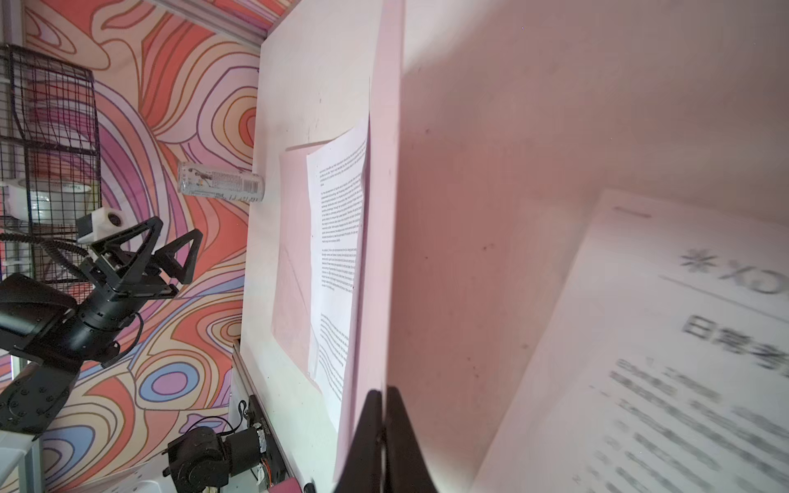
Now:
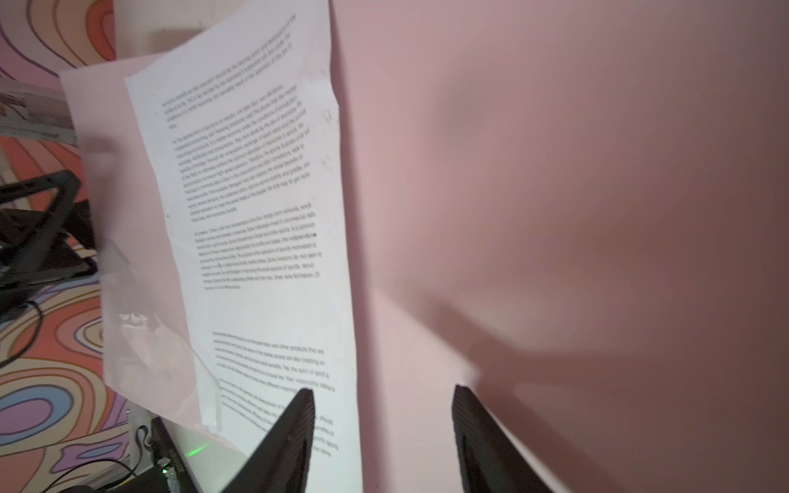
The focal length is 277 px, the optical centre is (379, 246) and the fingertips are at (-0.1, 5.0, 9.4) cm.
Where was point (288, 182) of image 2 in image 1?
[354, 232]
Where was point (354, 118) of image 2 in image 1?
[369, 205]
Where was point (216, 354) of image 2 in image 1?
[320, 328]
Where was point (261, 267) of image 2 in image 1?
[342, 280]
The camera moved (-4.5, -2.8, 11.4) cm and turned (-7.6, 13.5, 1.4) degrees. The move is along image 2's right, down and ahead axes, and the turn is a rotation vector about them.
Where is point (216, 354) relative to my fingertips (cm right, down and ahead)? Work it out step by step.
In image 1: (320, 328)
Lens distortion: small
Corrected for the turn = (320, 328) rotated by (7.6, -13.5, -1.4) degrees = (252, 296)
Shift in y = 296 - 354 = -58 px
Pixels from centre = 296 - 246 = 50 px
Depth = (focal length * move down - pixels from centre * move ahead) / shift = (277 * (-2.8) - 50 * 11.4) / (-58) = (-775.6 - 570) / (-58) = -1345.6 / (-58) = 23.2 cm
Right of the camera ≈ -13.6 cm
Down from the camera ≈ 8.5 cm
From the fingertips = (right, down, depth) - fingertips = (-13.6, 8.5, 23.2) - (-0.1, 5.0, 9.4) = (-13.5, 3.5, 13.8) cm
Is that point where the fingertips would close? no
